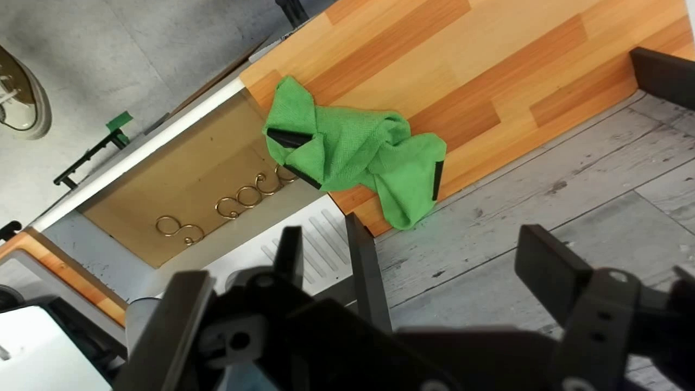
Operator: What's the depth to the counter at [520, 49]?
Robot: Roughly 393 millimetres
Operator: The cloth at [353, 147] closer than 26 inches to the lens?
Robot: Yep
